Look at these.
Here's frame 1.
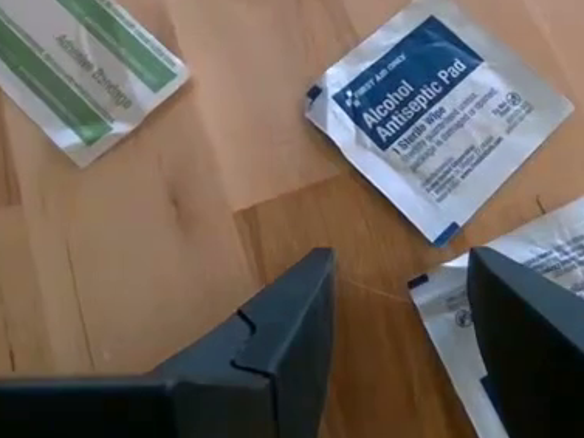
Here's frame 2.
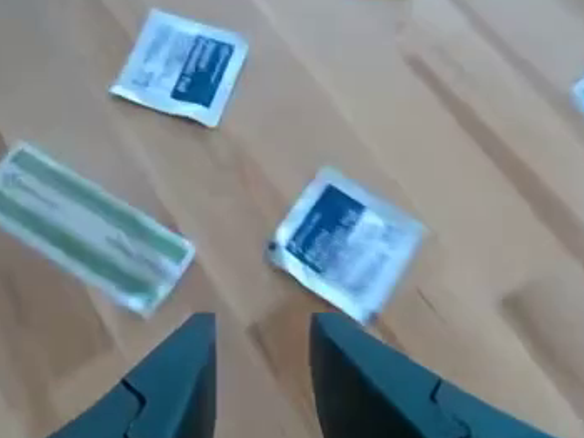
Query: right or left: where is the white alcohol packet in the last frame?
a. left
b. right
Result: a
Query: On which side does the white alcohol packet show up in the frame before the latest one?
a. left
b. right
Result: b
